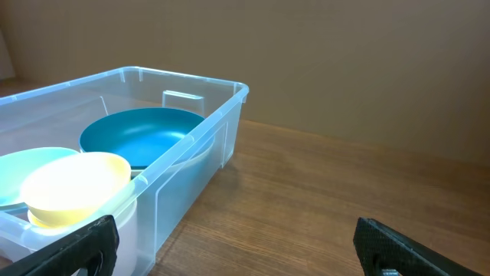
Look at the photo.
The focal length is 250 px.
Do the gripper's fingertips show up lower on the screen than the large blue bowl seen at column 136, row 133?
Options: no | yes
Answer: yes
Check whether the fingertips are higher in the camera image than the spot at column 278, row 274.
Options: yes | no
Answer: yes
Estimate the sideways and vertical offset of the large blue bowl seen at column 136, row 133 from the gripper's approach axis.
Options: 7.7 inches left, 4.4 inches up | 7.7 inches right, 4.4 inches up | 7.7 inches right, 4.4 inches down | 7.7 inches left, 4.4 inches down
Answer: 7.7 inches left, 4.4 inches down
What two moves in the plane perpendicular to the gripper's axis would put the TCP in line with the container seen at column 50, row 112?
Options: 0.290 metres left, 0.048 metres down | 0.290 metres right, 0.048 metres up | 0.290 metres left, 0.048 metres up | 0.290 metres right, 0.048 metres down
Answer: 0.290 metres left, 0.048 metres down
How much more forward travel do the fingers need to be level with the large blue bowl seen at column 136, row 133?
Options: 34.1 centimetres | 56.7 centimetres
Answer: 34.1 centimetres
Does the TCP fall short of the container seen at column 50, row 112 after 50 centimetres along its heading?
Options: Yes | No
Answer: No
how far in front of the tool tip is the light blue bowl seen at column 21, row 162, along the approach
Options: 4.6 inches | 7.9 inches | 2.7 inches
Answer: 7.9 inches
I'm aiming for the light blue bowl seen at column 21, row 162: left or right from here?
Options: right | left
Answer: left
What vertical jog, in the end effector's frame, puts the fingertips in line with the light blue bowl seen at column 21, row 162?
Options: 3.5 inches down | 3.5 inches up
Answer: 3.5 inches down
